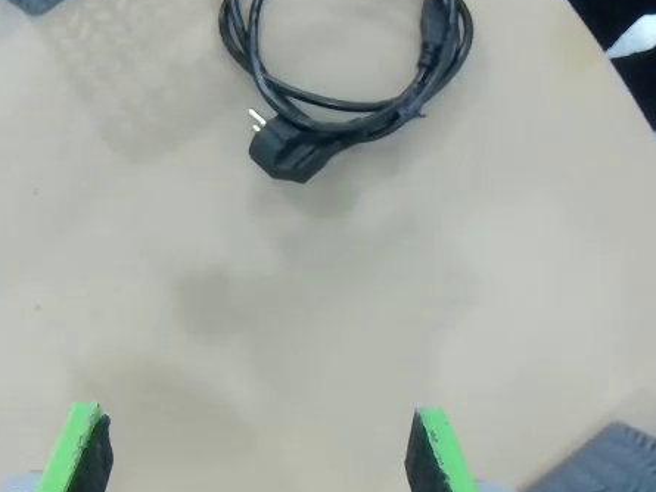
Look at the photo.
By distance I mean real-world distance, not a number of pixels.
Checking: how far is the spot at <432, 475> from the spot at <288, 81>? I get 11 in.
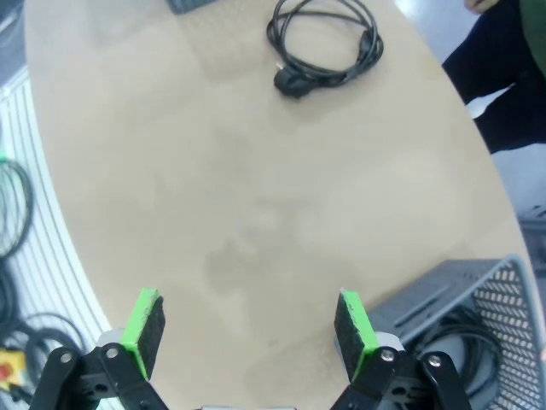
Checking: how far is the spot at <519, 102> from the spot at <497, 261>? I get 22 in.
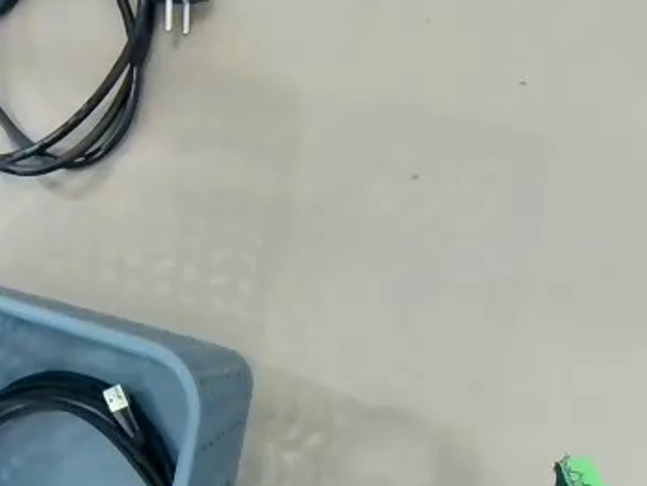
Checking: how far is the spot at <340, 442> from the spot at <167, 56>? I get 9 in.
